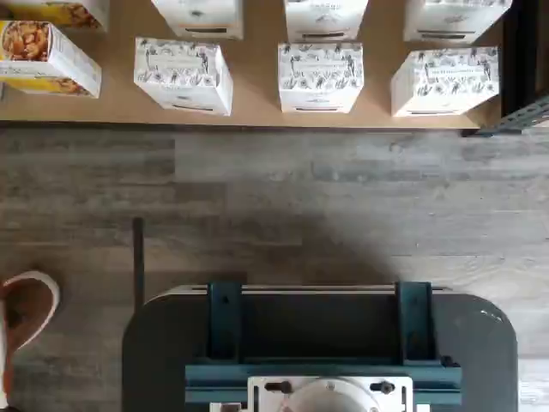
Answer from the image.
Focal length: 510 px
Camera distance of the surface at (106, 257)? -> 102.0 cm
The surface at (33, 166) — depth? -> 102.6 cm
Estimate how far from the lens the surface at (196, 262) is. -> 101.5 cm
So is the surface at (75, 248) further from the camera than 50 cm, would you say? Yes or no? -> Yes
